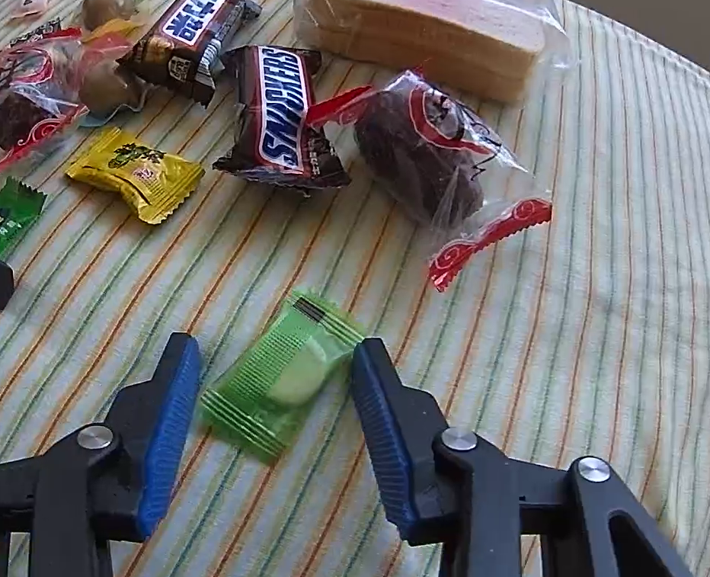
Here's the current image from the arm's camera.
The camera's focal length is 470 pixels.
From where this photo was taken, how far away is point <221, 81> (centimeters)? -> Roughly 16.8 cm from the viewpoint.
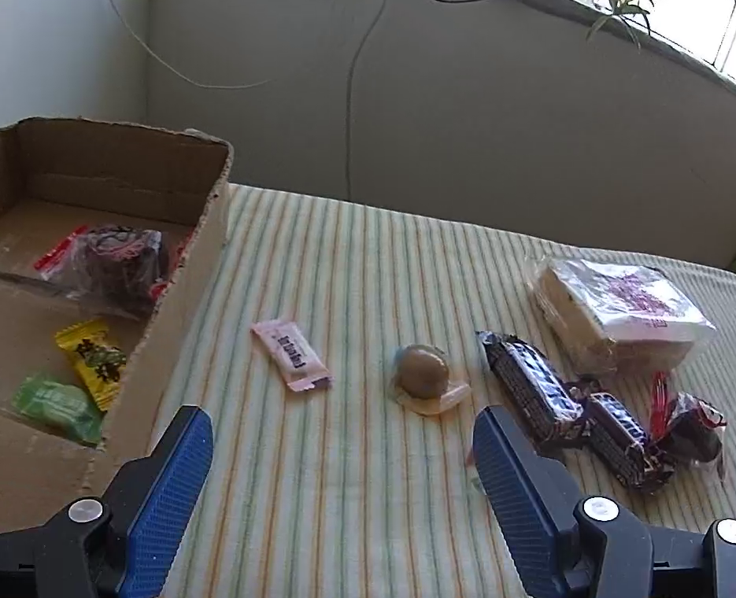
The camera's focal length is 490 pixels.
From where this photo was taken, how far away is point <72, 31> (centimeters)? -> Roughly 35.2 cm from the viewpoint.
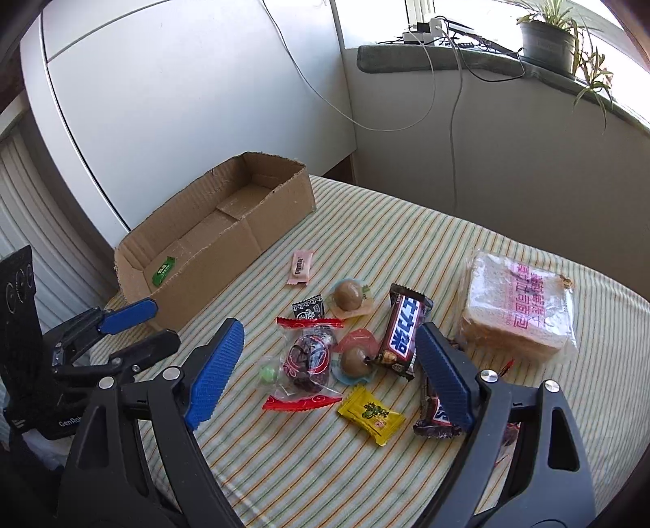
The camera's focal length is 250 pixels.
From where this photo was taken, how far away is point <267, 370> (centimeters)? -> Roughly 18.5 cm from the viewpoint.
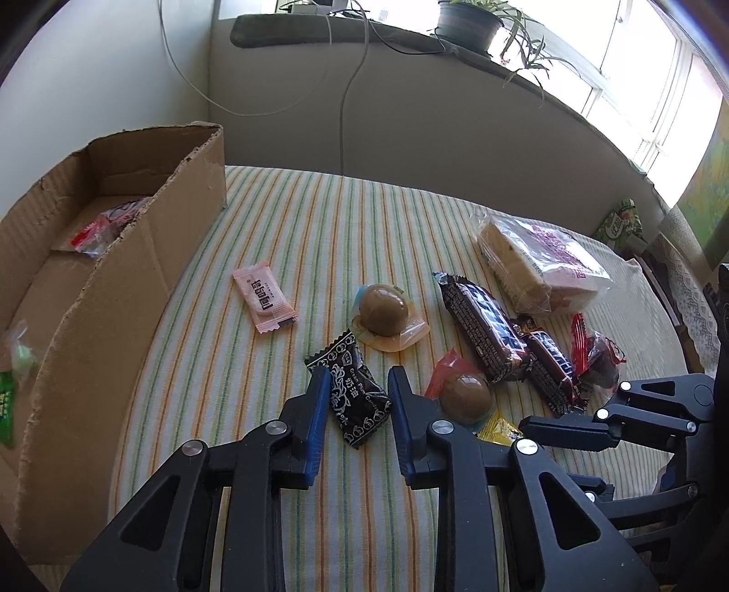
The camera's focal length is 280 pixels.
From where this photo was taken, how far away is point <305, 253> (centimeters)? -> Roughly 17.2 cm from the viewpoint.
